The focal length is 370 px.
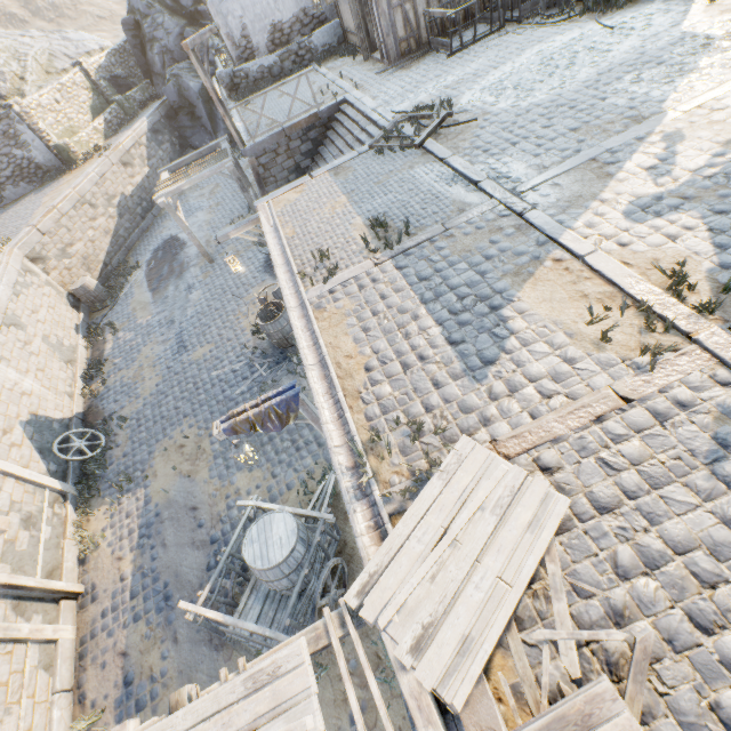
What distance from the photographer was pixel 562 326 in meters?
4.68

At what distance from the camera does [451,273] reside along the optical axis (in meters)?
5.88

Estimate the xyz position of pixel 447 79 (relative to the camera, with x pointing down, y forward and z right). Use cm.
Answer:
(-839, 1072, 239)

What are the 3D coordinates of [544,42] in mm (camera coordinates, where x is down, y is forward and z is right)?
(-8904, 10086, 4933)

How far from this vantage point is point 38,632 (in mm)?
7184

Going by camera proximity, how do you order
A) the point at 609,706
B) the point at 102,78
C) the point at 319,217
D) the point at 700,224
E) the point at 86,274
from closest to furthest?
1. the point at 609,706
2. the point at 700,224
3. the point at 319,217
4. the point at 86,274
5. the point at 102,78

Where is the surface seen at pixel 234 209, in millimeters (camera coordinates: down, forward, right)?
(-7738, 18141, -6491)

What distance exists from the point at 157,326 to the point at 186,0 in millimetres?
21374

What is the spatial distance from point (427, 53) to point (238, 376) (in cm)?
1274

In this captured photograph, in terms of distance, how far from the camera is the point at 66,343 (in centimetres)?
1384

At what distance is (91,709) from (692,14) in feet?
63.4

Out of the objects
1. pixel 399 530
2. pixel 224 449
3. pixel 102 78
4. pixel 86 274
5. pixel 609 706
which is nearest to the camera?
pixel 609 706

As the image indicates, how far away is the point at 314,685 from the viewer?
3123 millimetres

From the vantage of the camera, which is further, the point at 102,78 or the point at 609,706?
the point at 102,78

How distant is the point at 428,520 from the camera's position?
12.1 ft

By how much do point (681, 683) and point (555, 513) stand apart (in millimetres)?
1302

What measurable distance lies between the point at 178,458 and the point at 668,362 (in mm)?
10429

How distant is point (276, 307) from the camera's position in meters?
10.9

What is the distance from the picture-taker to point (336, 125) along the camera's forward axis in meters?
12.9

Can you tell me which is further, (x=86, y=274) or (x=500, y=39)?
(x=86, y=274)

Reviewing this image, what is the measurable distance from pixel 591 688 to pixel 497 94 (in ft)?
37.1

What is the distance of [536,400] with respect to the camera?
422cm

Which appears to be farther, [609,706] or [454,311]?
[454,311]
